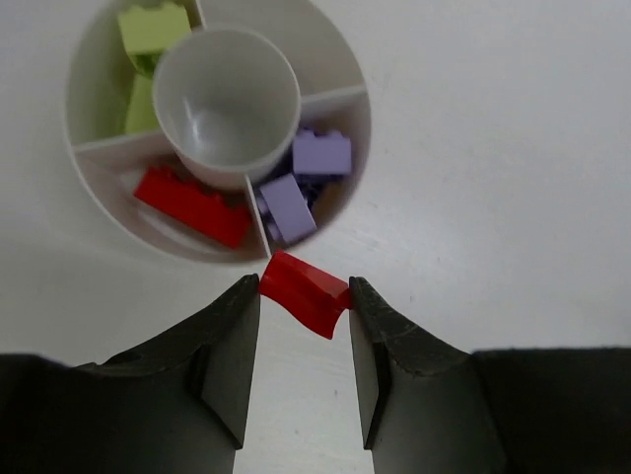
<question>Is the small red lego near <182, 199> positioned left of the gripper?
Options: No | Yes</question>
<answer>Yes</answer>
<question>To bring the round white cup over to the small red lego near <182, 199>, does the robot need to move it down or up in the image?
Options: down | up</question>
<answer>down</answer>
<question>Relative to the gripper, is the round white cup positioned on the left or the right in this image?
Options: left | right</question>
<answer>left</answer>
